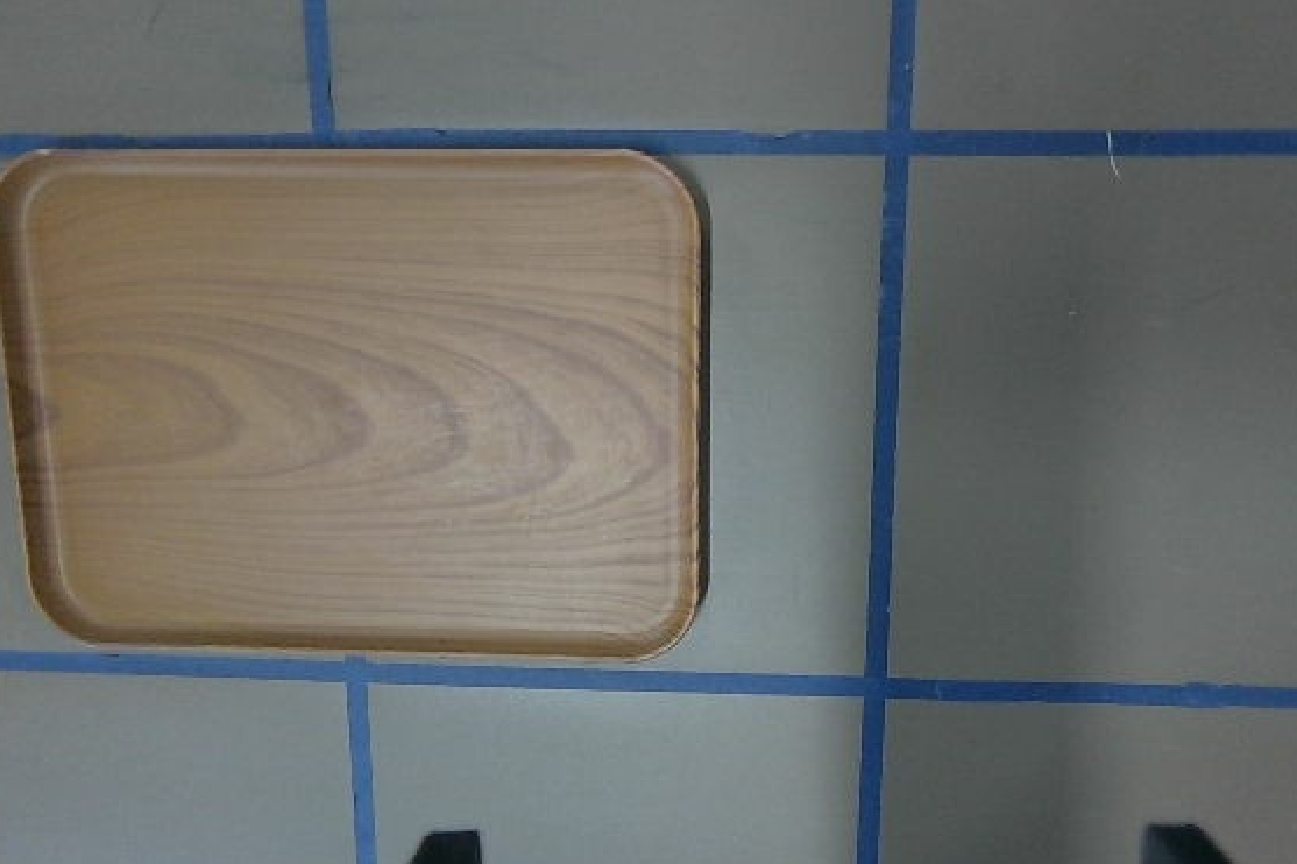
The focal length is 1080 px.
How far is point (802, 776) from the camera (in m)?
0.50
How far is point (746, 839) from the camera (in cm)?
51.1
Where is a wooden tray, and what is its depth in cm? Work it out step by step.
Location: (345, 399)
Edges: (10, 405), (699, 405)
Size in pixels = 699 - 10 = 689 px
Actual size ≈ 31.2 cm
Distance from the camera = focal length · actual size / size in pixels = 1080 · 31.2 / 689 = 48.9 cm
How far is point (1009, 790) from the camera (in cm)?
49.9
